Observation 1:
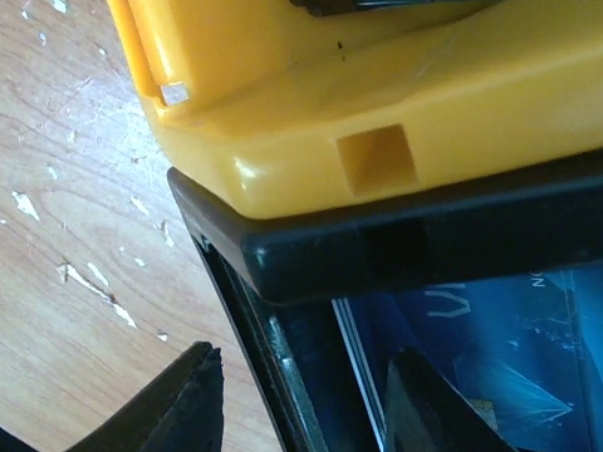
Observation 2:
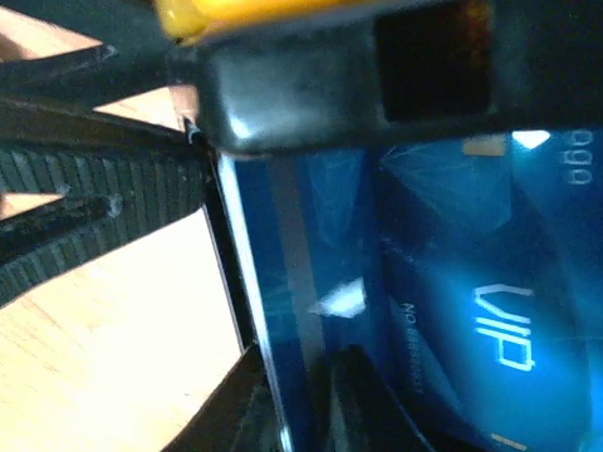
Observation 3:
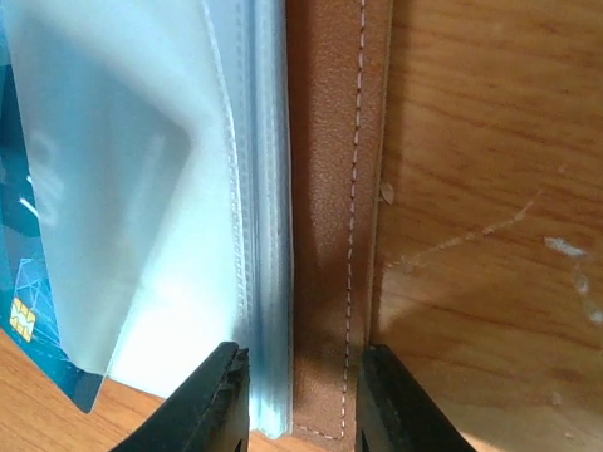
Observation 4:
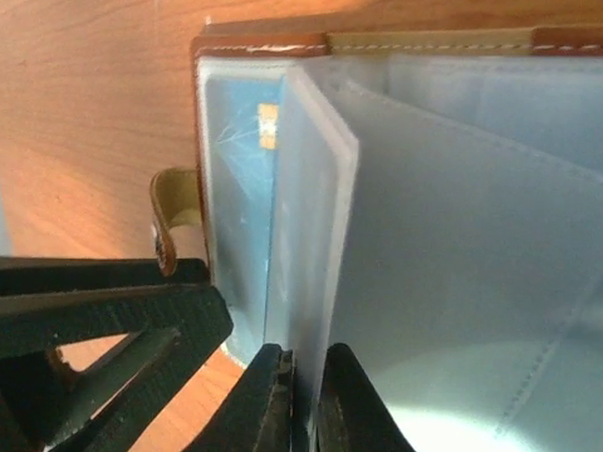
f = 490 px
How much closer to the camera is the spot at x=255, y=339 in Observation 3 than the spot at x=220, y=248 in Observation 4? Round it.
5 centimeters
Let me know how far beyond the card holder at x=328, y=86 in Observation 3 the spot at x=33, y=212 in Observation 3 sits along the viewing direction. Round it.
3 centimeters
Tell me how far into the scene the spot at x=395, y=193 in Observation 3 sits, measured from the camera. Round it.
8 centimeters
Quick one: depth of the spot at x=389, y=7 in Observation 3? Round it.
7 centimeters
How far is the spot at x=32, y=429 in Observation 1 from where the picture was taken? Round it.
23 centimeters
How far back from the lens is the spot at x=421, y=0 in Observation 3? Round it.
7 centimeters
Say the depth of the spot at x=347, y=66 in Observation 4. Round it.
10 centimeters
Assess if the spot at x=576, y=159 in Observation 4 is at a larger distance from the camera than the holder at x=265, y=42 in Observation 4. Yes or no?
no
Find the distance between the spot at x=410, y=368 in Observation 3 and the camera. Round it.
9 centimeters
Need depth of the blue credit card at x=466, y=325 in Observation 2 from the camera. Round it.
10 centimeters
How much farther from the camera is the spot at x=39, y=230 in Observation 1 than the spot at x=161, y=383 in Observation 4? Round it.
4 centimeters
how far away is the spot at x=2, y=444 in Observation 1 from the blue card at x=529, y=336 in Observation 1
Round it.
25 centimeters
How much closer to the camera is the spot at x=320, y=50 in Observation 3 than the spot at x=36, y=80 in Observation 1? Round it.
7 centimeters
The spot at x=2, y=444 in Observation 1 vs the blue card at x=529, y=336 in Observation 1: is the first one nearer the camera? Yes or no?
no
